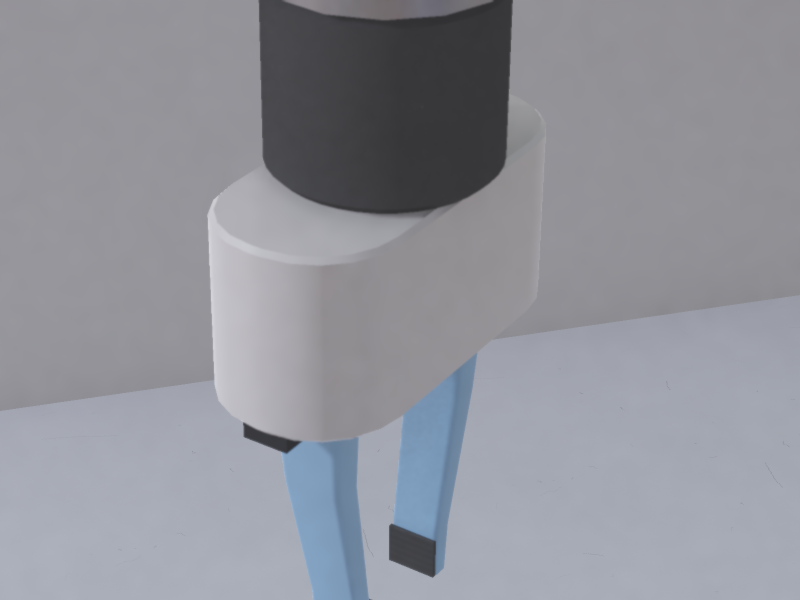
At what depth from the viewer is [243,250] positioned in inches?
21.81

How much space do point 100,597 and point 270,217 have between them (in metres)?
0.472

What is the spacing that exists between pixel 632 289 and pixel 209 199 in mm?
271

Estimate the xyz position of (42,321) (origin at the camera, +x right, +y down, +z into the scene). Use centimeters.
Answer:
(-19.7, 1.2, 112.8)

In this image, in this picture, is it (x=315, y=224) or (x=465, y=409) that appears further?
(x=465, y=409)

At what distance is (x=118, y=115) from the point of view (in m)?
1.084

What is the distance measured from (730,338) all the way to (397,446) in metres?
0.231

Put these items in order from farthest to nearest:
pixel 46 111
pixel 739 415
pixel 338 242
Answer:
pixel 739 415, pixel 46 111, pixel 338 242

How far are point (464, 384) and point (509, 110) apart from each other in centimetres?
9.2

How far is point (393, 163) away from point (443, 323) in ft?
0.189

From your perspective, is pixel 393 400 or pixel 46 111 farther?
pixel 46 111

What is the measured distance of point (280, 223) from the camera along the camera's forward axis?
56.4cm

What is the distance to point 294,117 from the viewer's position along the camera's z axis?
56.3 centimetres

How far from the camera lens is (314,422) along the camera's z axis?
1.880ft

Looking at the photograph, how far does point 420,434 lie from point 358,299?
0.126 m

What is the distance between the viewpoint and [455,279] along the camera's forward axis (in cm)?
59.1

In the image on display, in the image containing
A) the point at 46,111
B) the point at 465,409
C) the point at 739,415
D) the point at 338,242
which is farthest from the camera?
the point at 739,415

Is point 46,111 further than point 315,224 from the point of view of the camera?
Yes

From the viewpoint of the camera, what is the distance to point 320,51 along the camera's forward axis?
21.53 inches

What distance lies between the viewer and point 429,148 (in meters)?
0.559

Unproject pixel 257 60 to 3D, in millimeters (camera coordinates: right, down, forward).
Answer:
(-76, -128, 1092)

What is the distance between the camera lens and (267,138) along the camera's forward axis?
0.580 meters

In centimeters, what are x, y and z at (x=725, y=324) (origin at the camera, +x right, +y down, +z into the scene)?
(19.6, 1.5, 123.3)
